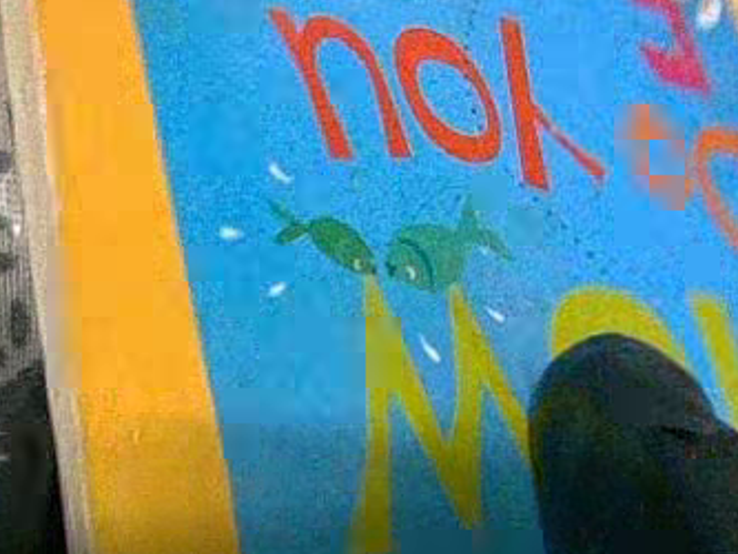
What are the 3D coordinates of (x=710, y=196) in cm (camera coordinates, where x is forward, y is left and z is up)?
(15.2, -5.4, 1.2)

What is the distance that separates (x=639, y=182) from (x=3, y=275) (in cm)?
9.4

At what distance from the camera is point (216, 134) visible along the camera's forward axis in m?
0.09

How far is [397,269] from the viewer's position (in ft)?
0.33

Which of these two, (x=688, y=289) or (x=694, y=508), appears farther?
(x=688, y=289)

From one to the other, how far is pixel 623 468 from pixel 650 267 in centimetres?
5.7

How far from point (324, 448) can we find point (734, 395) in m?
0.08

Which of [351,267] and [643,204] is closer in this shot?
[351,267]

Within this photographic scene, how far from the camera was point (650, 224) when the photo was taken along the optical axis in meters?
0.14

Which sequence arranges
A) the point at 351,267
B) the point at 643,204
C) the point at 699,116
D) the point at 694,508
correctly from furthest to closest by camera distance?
the point at 699,116 > the point at 643,204 > the point at 351,267 > the point at 694,508

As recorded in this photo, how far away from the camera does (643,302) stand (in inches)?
5.09

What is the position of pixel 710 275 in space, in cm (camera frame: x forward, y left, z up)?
(14.4, -5.1, 0.0)

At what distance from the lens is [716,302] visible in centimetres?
14.3

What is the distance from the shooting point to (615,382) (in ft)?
0.30

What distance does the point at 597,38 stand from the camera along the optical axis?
5.83 inches

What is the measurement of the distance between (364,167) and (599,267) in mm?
40

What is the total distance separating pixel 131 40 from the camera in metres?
0.09

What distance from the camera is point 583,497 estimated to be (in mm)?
90

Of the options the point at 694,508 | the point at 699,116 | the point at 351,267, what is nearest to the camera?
the point at 694,508

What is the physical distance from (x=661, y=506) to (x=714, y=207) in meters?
0.09

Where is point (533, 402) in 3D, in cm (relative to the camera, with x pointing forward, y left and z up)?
(10.4, -1.8, -1.4)

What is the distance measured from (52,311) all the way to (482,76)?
0.231ft
